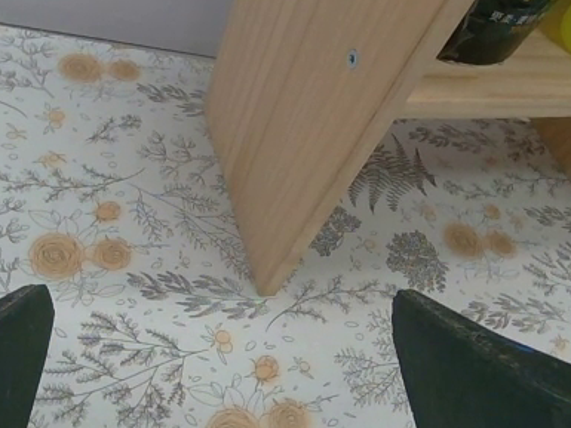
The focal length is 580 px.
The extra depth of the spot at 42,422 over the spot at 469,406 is 242 millimetres.
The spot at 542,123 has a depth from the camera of 682 millimetres.
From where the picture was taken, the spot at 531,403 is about 85 millimetres away.
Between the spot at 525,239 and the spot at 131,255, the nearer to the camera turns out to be the spot at 131,255.
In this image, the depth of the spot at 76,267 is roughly 414 millimetres.
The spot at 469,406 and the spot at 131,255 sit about 361 millimetres from each other.
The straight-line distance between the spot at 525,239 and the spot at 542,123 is 171 millimetres.
